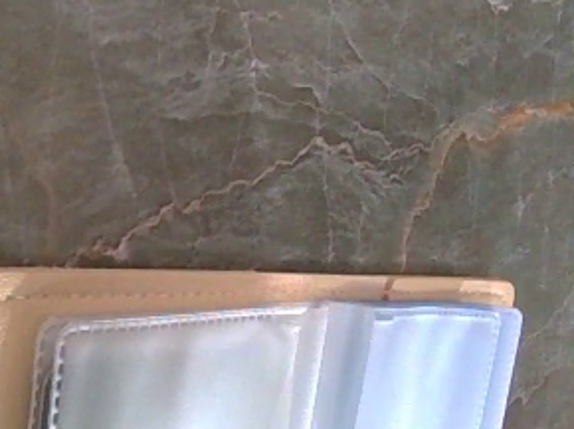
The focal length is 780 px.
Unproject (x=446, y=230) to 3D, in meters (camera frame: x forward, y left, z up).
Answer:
(0.193, -0.036, -0.004)

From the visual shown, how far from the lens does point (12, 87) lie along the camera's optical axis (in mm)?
93

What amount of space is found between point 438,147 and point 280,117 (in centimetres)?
5.8

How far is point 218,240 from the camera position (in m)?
0.129

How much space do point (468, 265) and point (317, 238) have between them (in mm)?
66

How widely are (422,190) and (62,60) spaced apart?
4.00 inches

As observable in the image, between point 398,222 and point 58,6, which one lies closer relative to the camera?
point 58,6

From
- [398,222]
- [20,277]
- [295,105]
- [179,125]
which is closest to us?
[20,277]

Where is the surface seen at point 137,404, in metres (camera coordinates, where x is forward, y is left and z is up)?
(0.105, 0.021, -0.026)

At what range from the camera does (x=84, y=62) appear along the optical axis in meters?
0.102

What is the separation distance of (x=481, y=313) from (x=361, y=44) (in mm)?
70

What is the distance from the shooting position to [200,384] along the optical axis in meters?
0.116

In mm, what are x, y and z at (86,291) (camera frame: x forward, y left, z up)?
(100, 26, -10)

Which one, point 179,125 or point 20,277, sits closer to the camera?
point 20,277

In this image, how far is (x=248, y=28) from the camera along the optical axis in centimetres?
12.8

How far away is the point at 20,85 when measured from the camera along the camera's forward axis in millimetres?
94

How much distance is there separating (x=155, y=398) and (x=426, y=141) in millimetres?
95

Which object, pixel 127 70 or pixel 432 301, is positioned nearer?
pixel 127 70

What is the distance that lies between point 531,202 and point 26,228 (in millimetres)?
167

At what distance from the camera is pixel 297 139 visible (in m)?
0.142

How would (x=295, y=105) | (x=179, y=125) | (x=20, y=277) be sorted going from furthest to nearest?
(x=295, y=105) > (x=179, y=125) > (x=20, y=277)

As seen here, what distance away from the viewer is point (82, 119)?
0.337ft

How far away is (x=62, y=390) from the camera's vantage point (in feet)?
0.312
